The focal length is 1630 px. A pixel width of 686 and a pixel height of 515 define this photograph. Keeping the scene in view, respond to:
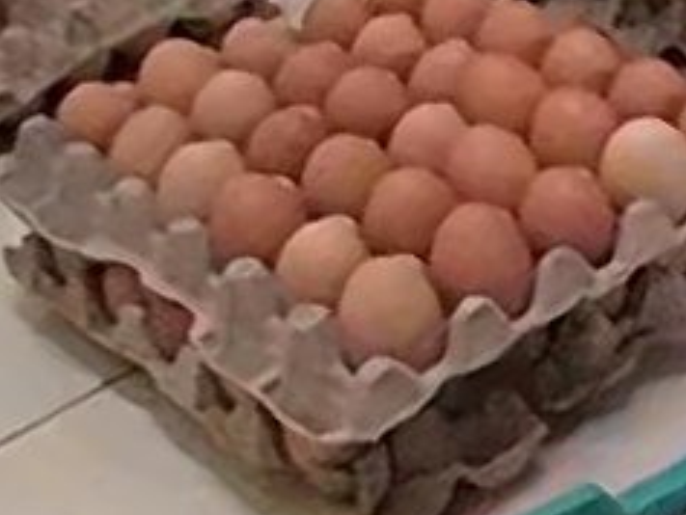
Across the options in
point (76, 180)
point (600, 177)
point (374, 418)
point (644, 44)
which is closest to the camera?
point (374, 418)

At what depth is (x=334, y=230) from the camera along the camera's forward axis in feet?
2.322

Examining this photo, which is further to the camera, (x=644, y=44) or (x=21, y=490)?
(x=644, y=44)

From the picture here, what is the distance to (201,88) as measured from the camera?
81.5 cm

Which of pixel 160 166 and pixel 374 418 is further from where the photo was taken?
pixel 160 166

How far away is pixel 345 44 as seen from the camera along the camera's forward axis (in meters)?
0.879

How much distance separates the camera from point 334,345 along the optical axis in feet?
2.147

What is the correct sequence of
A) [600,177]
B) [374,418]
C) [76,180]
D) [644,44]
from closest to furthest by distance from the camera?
[374,418]
[600,177]
[76,180]
[644,44]

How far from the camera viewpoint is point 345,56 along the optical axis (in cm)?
86.2

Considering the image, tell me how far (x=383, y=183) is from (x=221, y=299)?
8.5 centimetres

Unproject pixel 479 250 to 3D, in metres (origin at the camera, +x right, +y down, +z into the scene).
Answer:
(0.058, -0.003, 0.693)

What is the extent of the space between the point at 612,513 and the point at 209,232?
0.235 m

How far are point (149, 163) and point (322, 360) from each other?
16.7cm

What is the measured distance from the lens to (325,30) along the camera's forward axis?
0.884 m

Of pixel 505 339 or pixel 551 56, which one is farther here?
pixel 551 56

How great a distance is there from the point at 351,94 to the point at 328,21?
0.105 m

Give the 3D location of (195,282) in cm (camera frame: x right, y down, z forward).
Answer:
(-6.4, 1.1, 72.2)

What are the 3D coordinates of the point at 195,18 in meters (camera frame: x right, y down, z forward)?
(-0.095, -0.155, 1.067)

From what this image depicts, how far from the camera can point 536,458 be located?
700mm

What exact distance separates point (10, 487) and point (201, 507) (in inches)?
3.35

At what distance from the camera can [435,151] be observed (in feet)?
2.409

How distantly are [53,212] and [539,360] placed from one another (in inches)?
9.37

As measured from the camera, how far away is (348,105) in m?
0.800
